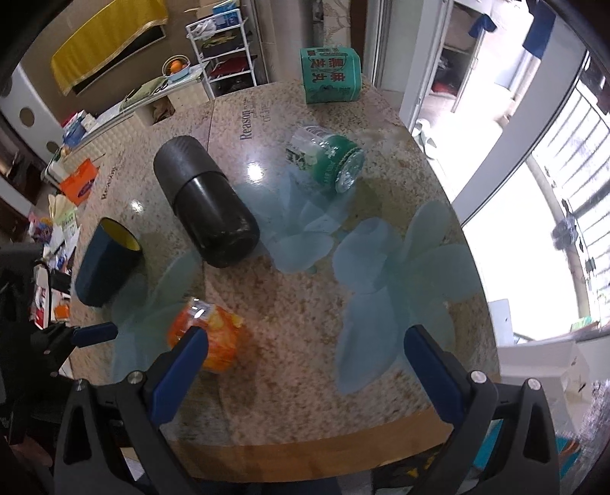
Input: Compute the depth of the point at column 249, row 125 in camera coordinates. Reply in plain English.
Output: The distance from the camera to the point at column 249, row 125 is 335 mm.
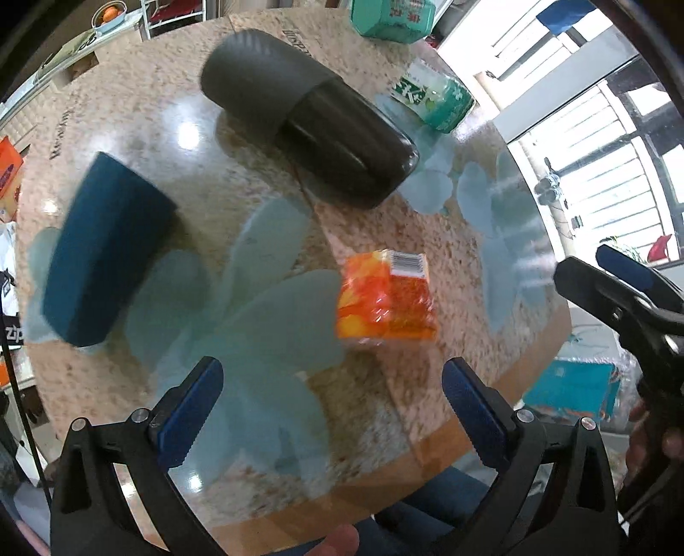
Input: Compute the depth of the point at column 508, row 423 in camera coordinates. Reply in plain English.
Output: The distance from the camera to the point at column 508, row 423 is 61 mm.
